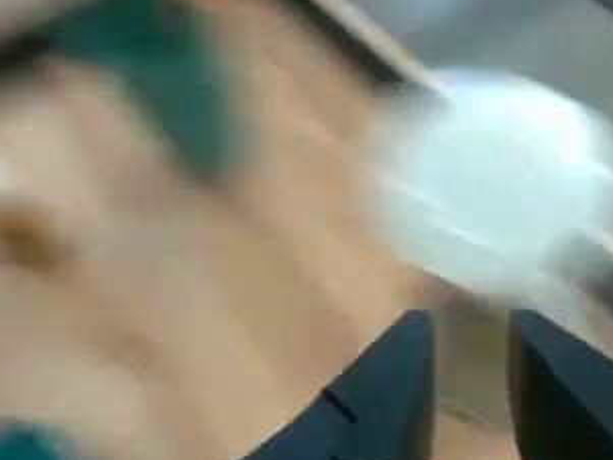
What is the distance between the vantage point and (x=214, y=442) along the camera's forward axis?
38.4 centimetres

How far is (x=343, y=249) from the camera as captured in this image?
44.3 centimetres

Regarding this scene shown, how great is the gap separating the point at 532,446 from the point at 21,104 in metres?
0.61

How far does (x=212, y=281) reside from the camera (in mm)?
452

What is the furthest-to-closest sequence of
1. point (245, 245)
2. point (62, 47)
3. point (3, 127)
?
point (62, 47)
point (3, 127)
point (245, 245)

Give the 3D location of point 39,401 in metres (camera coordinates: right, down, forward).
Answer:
(-0.157, 0.104, 0.429)

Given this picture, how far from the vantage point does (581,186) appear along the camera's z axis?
8.73 inches

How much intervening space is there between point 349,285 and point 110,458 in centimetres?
16.8

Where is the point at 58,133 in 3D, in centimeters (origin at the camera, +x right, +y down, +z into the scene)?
(-19.8, -7.9, 58.0)

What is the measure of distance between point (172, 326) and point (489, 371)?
0.20 m

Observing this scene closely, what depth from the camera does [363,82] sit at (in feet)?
1.76

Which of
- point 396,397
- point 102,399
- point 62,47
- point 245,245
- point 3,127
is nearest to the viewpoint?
point 396,397

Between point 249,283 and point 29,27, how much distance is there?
37.5 cm

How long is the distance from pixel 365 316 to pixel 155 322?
13.6cm

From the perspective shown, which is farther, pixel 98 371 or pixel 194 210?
pixel 194 210

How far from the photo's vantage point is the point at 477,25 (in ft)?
6.13

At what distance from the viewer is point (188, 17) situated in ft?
1.46

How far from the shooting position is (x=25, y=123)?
0.60 meters

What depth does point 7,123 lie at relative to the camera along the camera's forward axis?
60.4 cm

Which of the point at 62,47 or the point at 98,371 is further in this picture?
the point at 62,47

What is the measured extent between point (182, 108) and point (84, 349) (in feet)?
0.54

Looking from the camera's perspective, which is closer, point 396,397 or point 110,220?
point 396,397

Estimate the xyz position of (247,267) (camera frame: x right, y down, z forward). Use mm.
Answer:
(-37, 25, 452)
